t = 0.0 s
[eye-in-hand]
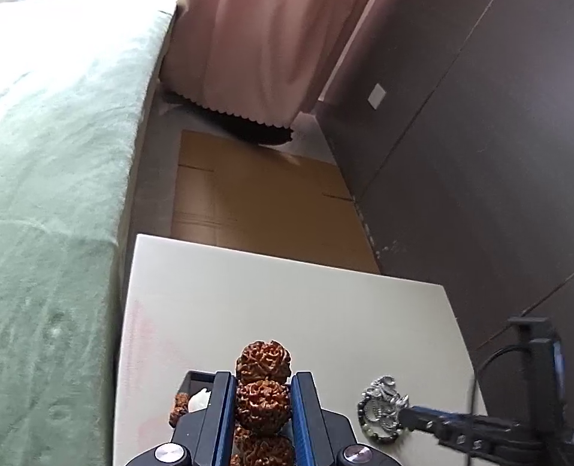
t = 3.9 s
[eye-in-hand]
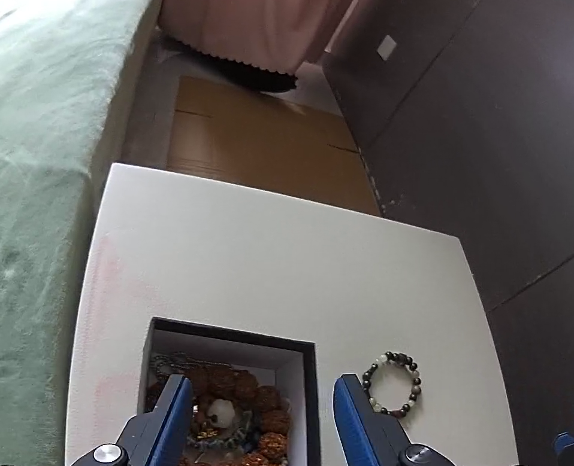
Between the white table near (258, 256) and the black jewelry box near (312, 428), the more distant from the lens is the white table.
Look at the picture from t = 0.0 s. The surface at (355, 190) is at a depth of 1450 mm.
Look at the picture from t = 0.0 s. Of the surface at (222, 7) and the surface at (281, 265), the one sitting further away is the surface at (222, 7).
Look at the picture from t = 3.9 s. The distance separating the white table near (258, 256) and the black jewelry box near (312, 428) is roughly 163 mm.
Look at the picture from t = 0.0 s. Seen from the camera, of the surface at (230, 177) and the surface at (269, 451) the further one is the surface at (230, 177).
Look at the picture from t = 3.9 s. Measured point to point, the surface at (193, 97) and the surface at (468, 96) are 864 mm apart.
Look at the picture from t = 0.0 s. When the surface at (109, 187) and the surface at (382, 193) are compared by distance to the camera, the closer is the surface at (109, 187).
